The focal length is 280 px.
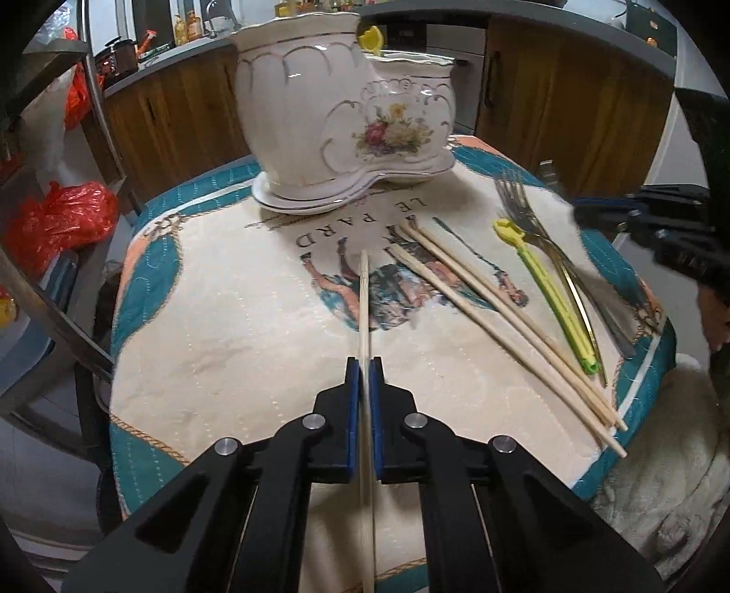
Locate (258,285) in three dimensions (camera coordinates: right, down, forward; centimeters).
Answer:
(-6.5, -0.8, 17.0)

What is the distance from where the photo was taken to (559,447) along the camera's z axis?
100 millimetres

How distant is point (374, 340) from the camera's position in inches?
5.69

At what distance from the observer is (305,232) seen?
20.1cm

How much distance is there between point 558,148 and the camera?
0.404 m

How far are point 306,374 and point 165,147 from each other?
150.0cm

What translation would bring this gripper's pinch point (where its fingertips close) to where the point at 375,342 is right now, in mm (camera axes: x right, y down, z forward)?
(8, -12, 14)

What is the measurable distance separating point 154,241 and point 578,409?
33.4 cm

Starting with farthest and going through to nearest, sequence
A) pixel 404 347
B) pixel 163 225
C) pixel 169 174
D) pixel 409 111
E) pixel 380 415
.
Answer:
pixel 169 174, pixel 163 225, pixel 409 111, pixel 404 347, pixel 380 415

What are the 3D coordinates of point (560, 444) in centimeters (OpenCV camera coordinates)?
(10.0, 7.3, 10.1)

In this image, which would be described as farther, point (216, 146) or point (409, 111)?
point (216, 146)

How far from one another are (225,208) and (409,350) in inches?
7.87

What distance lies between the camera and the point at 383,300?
6.32 inches

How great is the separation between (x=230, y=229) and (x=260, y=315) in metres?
0.096

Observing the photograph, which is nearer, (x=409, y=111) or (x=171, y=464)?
(x=171, y=464)

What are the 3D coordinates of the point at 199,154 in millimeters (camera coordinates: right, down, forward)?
(-835, -745, 1131)

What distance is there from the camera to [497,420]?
11.4cm

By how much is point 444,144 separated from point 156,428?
0.284 m

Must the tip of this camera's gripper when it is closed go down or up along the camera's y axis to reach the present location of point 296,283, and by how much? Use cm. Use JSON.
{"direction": "up", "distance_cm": 4.4}

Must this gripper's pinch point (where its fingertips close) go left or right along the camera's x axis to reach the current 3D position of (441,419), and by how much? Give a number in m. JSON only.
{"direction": "right", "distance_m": 0.037}

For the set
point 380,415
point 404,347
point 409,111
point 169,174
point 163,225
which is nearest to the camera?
point 380,415

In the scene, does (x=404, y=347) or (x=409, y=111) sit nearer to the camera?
(x=404, y=347)

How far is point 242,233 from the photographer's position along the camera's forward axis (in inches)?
7.97

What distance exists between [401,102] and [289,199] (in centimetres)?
10.9

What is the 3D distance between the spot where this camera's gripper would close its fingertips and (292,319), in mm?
51

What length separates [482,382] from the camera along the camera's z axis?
0.127 metres

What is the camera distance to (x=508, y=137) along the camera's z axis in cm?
50.3
